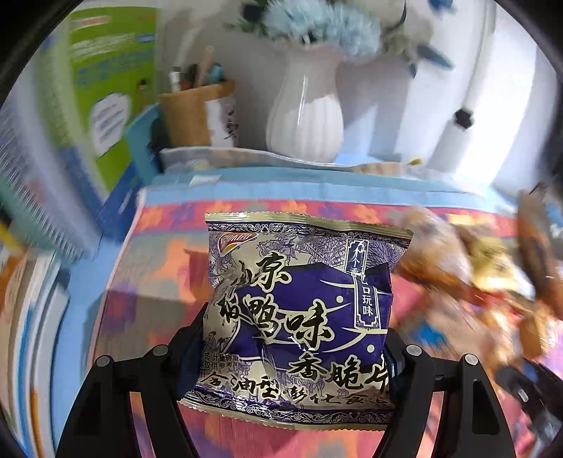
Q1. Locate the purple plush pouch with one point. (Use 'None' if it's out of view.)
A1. None

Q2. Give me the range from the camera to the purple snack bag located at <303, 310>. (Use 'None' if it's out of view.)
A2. About 81 mm

